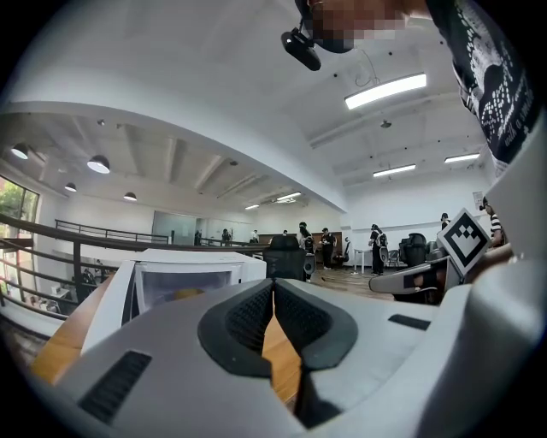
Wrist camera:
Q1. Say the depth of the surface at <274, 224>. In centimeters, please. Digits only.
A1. 563.8

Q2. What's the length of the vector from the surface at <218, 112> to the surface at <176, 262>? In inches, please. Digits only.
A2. 72.1

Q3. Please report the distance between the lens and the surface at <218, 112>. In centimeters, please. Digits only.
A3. 131.8

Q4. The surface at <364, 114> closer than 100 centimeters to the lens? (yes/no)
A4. no

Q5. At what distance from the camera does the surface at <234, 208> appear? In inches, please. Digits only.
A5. 227.8

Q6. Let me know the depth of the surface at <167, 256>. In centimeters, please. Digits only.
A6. 36.9

